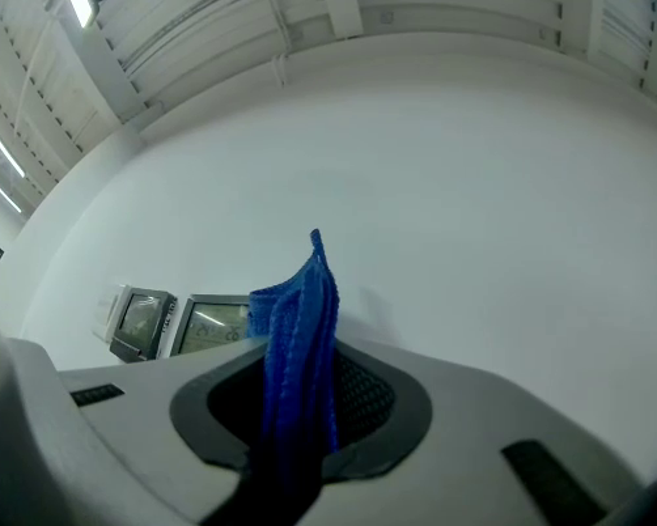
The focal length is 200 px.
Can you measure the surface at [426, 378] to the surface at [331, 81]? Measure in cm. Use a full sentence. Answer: The segment joining the surface at [426, 378] and the surface at [331, 81] has a length of 78.5 centimeters.
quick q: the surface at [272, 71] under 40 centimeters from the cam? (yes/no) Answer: No
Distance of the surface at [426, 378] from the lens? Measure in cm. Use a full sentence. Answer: From the viewpoint of this photo, the surface at [426, 378] is 6.9 centimeters away.
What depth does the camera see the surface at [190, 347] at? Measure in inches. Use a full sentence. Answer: Measured from the camera, the surface at [190, 347] is 5.2 inches away.
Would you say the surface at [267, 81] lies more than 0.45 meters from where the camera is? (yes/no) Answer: Yes
